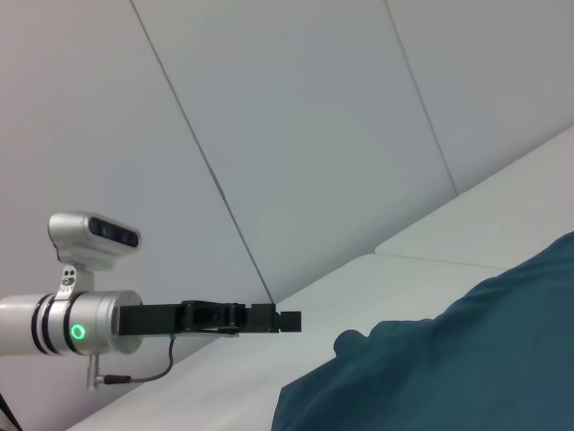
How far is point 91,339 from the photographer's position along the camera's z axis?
1.726 ft

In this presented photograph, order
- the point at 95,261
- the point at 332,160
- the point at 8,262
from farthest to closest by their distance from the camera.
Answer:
the point at 332,160
the point at 8,262
the point at 95,261

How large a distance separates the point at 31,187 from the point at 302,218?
409mm

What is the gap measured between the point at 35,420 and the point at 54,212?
294 millimetres

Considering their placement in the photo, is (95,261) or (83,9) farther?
(83,9)

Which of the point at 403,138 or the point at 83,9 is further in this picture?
the point at 403,138

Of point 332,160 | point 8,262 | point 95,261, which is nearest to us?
point 95,261

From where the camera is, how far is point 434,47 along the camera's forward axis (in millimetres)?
1042

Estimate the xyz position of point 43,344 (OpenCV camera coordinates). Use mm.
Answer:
(-216, 114, 534)

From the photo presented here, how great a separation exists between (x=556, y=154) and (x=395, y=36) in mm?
334

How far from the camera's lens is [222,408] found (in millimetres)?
671

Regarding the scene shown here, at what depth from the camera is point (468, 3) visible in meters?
1.05

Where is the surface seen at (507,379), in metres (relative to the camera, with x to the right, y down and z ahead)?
(0.178, 0.132, 0.489)

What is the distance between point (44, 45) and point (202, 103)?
0.753ft

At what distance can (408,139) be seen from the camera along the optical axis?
104.1cm

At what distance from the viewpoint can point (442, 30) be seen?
1.04 m

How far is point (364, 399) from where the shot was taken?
1.759 ft

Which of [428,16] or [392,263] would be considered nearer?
[392,263]

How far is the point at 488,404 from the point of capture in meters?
0.47

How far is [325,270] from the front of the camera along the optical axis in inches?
39.49

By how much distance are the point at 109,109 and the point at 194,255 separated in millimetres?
248

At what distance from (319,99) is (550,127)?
0.47 metres

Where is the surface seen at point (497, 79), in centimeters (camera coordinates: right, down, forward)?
(37.5, -24.2, 108.8)
